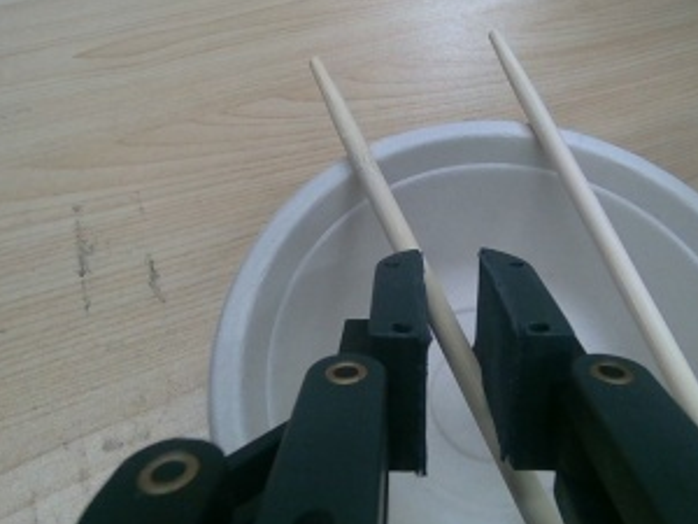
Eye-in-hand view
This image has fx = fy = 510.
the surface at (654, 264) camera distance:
0.130 m
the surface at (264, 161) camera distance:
0.193 m
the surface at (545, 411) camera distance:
0.074 m
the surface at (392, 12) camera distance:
0.235 m
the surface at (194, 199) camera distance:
0.185 m
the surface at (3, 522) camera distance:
0.137 m
